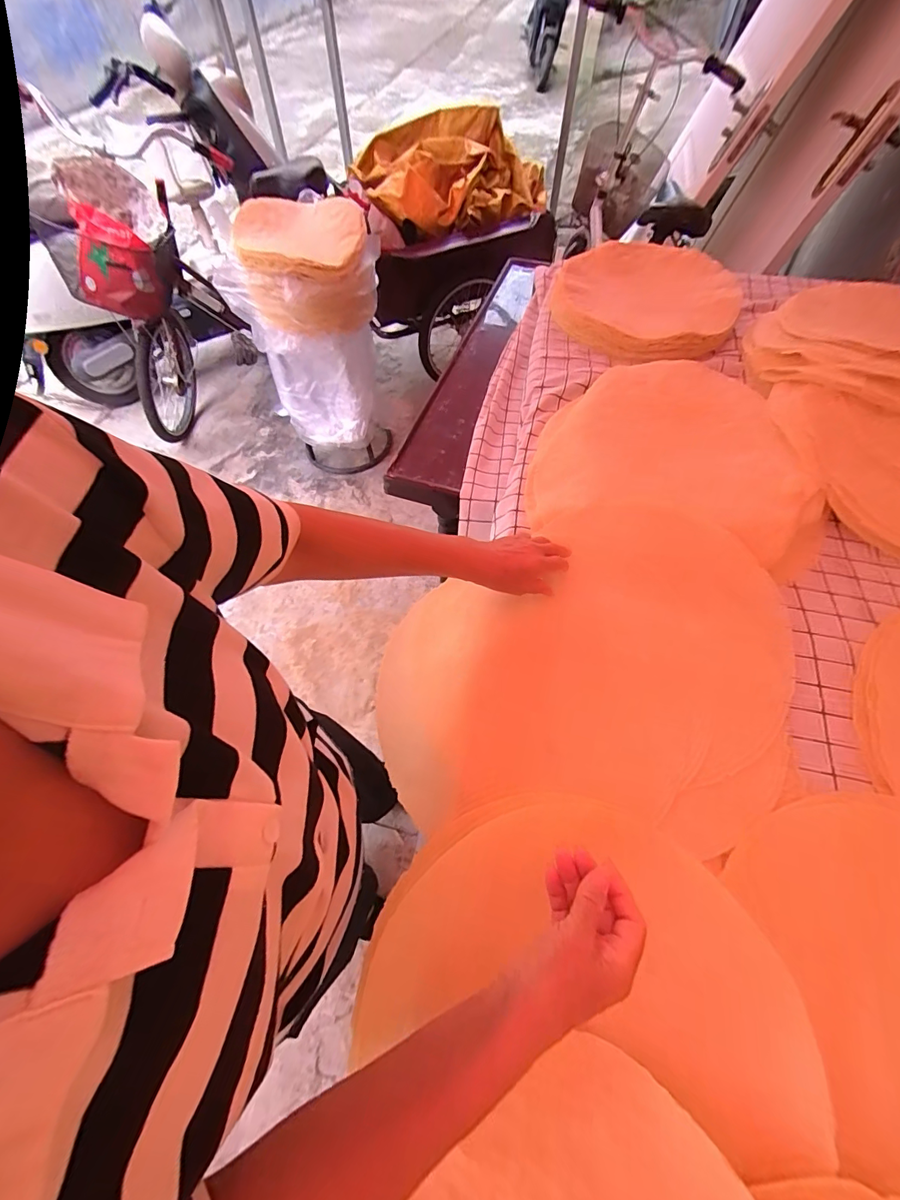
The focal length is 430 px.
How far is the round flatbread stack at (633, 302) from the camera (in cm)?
88.1
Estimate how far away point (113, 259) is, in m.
1.23
